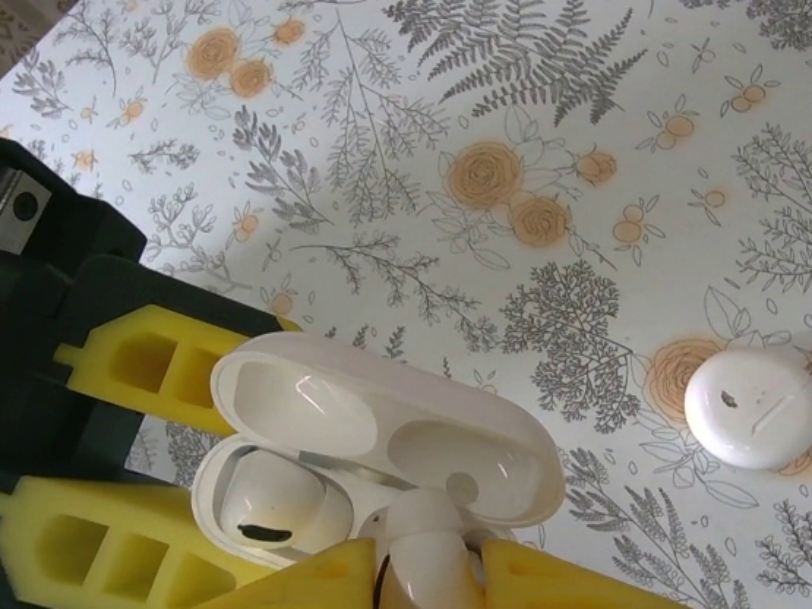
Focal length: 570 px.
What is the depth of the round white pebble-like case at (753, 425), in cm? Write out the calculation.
Real size ≈ 4.8 cm
Endpoints: (753, 349), (753, 469)
Size in the image = 469 − 349 = 120 px
Distance from the camera = focal length × real size / size in the image = 570 × 4.8 / 120 = 22.8 cm
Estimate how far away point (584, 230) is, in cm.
28.1
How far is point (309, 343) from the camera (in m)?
0.091
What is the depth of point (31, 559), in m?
0.094
